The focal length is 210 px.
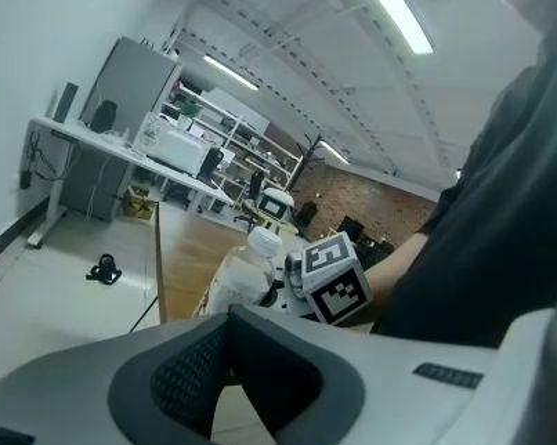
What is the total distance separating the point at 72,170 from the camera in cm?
107.7

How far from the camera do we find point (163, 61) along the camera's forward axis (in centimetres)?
116.8

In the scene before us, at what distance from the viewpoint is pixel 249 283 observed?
0.22 metres

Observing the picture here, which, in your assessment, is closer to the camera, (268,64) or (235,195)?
(268,64)

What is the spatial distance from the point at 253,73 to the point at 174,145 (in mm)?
3718

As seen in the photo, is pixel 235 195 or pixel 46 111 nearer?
pixel 46 111

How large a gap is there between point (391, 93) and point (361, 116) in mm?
1108

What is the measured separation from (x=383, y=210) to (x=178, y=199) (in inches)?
179.24

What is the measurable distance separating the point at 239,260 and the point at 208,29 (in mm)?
4166

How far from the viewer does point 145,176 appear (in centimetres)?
301.2

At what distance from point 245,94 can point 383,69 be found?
297.5 cm

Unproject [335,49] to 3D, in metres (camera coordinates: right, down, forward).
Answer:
(0.831, -2.164, 2.211)

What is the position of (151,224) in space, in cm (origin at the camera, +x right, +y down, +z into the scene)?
(-131.8, 3.6, 191.9)

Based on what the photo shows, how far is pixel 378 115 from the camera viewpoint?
3332 mm

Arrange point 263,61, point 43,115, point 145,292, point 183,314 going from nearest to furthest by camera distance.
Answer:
point 183,314 < point 43,115 < point 145,292 < point 263,61

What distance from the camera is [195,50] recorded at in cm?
308.4

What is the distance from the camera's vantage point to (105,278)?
0.97 meters

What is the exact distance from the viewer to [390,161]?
474.7cm

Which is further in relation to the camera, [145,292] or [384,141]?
[384,141]

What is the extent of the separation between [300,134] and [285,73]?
1.79 metres

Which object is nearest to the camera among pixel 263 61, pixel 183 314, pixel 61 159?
pixel 183 314

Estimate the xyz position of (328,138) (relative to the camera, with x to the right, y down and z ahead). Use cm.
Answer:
(127.5, -202.6, 499.1)

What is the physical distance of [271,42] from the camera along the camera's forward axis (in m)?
2.45
